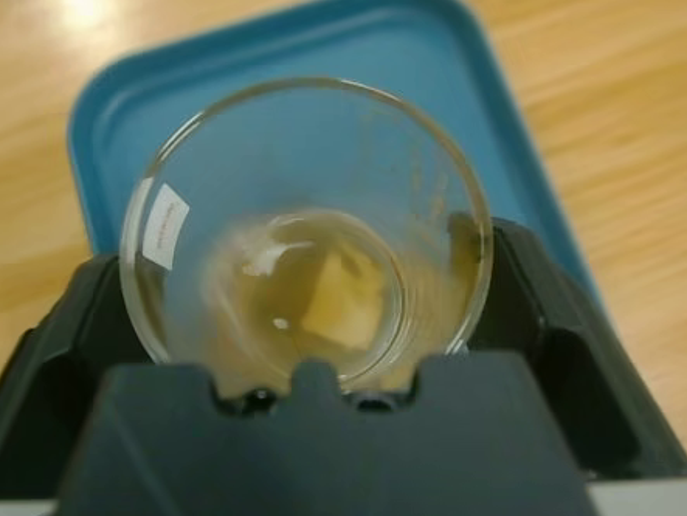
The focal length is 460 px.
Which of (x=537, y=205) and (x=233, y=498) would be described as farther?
(x=537, y=205)

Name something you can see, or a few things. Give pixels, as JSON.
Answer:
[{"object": "small white sticker", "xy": [163, 220]}]

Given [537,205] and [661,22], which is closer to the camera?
[537,205]

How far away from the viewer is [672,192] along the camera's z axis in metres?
0.19

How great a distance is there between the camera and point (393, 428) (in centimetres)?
5.0

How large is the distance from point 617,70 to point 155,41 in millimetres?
196

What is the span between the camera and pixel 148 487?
0.04 meters

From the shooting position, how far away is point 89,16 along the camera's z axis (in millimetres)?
197

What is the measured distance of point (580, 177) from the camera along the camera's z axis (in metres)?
0.19

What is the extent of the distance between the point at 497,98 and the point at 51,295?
192 mm

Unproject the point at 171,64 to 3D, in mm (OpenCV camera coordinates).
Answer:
(-71, -80, 187)

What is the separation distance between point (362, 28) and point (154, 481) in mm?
196

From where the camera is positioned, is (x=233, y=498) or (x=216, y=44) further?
(x=216, y=44)

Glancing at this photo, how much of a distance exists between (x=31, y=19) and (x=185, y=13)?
6.9 cm

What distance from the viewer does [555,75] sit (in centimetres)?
20.2

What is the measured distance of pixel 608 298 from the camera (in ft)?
0.60

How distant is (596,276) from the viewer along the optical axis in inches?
7.31

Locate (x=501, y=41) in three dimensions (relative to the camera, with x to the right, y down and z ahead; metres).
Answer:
(0.067, -0.092, 0.204)
